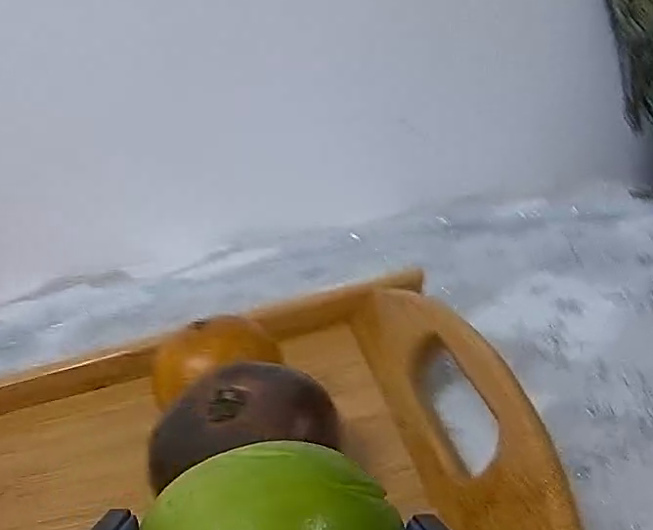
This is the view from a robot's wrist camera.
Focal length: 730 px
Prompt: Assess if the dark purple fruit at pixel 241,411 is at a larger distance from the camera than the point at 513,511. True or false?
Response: true

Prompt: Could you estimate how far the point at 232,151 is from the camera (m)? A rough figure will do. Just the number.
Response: 0.67

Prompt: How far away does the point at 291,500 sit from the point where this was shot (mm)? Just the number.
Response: 114

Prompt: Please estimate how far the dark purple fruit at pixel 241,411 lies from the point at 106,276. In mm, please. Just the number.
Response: 475

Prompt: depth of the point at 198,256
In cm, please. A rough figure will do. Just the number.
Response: 68

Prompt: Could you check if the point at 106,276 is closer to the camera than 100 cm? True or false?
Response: true

